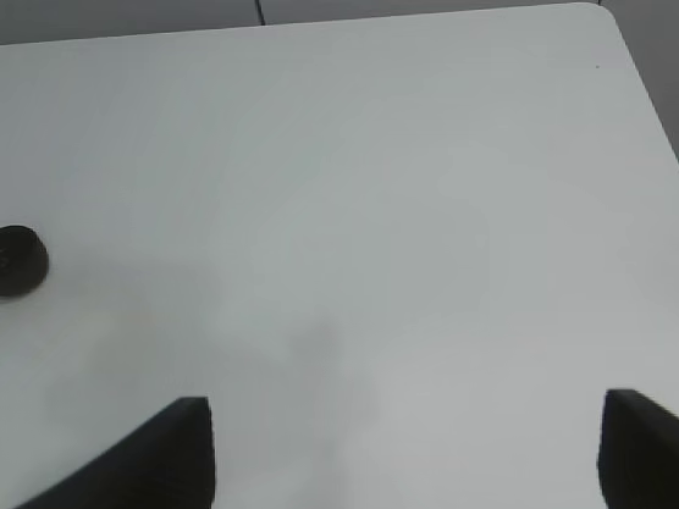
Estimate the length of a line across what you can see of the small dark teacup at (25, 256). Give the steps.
True span ~ 4.7 cm
Endpoints: (25, 226), (25, 294)
Span in pixels = 294 - 226 = 68 px
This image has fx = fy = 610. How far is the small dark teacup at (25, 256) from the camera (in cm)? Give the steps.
Distance = focal length * true span / span in pixels = 610 * 4.7 / 68 = 42.2 cm
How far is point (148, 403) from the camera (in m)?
0.371
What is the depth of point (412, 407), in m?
0.372
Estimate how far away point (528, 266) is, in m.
0.437
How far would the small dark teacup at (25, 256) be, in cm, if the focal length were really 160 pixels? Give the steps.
Distance = focal length * true span / span in pixels = 160 * 4.7 / 68 = 11.1 cm
